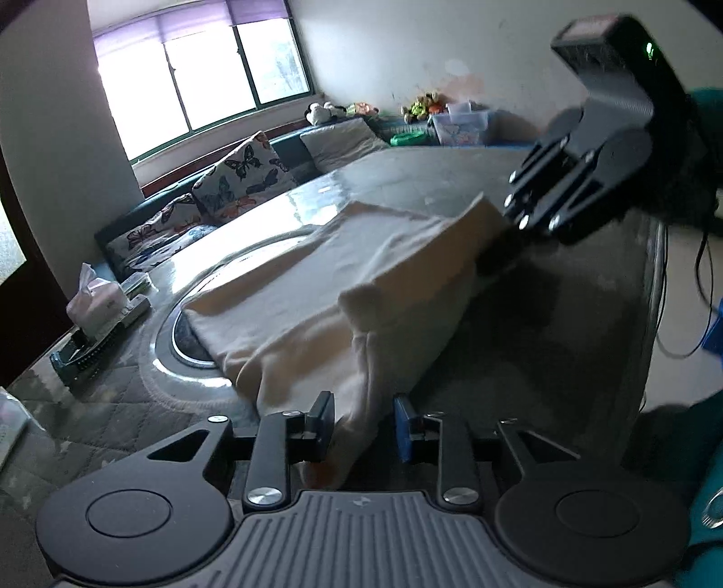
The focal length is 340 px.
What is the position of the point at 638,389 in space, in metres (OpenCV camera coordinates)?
(0.162, 0.042, 0.143)

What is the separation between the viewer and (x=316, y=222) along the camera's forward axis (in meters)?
0.48

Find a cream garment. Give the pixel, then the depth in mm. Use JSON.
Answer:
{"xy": [325, 290], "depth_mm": 313}

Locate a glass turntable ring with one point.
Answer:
(162, 334)

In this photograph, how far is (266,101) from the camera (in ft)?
8.61

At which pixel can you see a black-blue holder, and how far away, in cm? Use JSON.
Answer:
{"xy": [86, 352], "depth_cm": 30.4}

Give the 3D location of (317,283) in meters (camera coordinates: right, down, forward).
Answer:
(-0.045, -0.033, 0.326)

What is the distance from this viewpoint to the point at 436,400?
7.15 inches

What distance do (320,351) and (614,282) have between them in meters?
0.24

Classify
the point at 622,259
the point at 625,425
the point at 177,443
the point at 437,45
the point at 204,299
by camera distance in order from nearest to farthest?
the point at 177,443, the point at 625,425, the point at 622,259, the point at 204,299, the point at 437,45

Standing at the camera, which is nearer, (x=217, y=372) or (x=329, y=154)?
(x=217, y=372)

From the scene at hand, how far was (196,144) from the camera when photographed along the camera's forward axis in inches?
87.71

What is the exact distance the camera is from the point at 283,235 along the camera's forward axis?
1.544 ft

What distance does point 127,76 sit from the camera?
65.00 inches

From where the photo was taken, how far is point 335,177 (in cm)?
69.5

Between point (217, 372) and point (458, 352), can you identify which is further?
point (217, 372)

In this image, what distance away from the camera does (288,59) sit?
8.414 feet

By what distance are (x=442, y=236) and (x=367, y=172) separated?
535 millimetres

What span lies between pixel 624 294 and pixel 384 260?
0.22 m

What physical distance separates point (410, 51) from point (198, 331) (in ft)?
8.83
